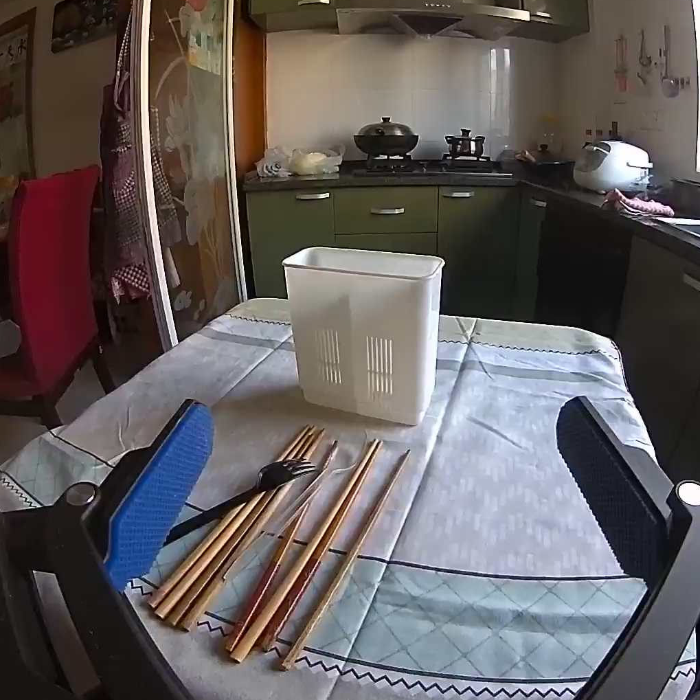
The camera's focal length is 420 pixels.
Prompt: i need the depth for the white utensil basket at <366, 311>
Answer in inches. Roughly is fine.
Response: About 15 in.

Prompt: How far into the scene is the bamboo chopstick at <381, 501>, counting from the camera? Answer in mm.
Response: About 311 mm.

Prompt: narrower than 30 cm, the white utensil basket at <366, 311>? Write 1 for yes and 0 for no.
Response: 1

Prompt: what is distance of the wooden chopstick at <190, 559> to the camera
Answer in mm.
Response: About 240 mm.

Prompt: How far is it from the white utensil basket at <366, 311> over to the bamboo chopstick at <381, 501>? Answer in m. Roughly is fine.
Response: About 0.16 m.

